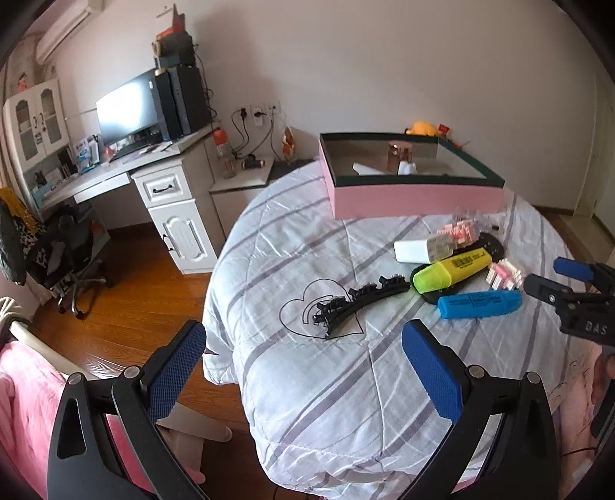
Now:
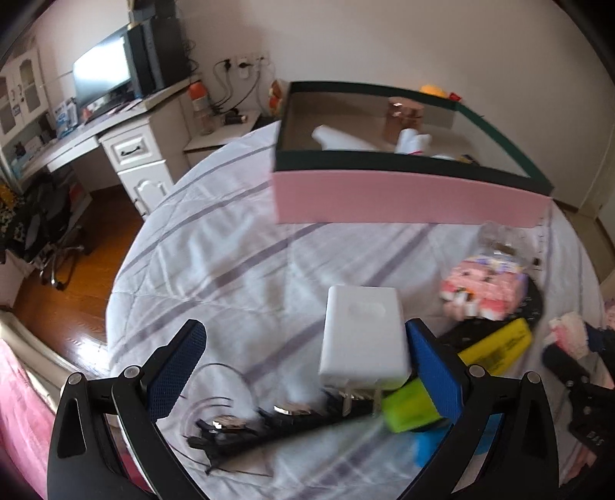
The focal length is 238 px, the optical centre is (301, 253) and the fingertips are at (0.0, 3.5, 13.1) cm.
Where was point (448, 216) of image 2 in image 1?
[433, 209]
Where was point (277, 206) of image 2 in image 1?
[334, 209]
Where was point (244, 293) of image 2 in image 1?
[327, 249]
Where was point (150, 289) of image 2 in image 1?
[262, 254]
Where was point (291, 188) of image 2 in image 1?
[344, 197]
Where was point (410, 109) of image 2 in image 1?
[403, 148]
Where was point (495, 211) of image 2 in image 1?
[464, 202]
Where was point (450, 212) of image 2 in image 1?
[433, 206]
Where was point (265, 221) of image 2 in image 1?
[327, 218]
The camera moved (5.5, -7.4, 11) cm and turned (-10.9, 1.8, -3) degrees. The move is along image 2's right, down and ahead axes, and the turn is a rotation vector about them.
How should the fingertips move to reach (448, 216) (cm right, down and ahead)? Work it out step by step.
Same point in image 1: (433, 209)
Lens distortion: significant, but it mostly cancels in the depth
Without the rotation = (433, 209) rotated by (10.9, -1.8, 3) degrees = (433, 168)
Shift in y = 168 - 216 = -48 px
Pixels from centre = 168 - 253 = -85 px
Depth = (focal length · move down - pixels from centre · move ahead) / shift = (238 · (-7.4) - (-85) · 11) / (-48) = (-1761.2 - (-935)) / (-48) = -826.2 / (-48) = 17.2 cm
Right of the camera ≈ 12.5 cm
Down from the camera ≈ -3.1 cm
Offset = (right, down, depth) - fingertips = (12.5, -3.1, 17.2) - (0.0, 3.5, 13.1) = (12.5, -6.6, 4.1) cm
Between the fingers? no
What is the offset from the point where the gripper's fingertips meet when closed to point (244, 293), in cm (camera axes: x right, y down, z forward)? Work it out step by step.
Same point in image 1: (327, 249)
Lens distortion: small
Without the rotation = (327, 249) rotated by (10.9, -1.8, 3) degrees = (321, 204)
Shift in y = 204 - 293 = -89 px
Pixels from centre = 204 - 253 = -49 px
Depth = (focal length · move down - pixels from centre · move ahead) / shift = (238 · (-7.4) - (-49) · 11) / (-89) = (-1761.2 - (-539)) / (-89) = -1222.2 / (-89) = 13.7 cm
Right of the camera ≈ -3.4 cm
Down from the camera ≈ 2.4 cm
Offset = (right, down, depth) - fingertips = (-3.4, 2.4, 13.7) - (0.0, 3.5, 13.1) = (-3.4, -1.1, 0.6) cm
Between the fingers? maybe
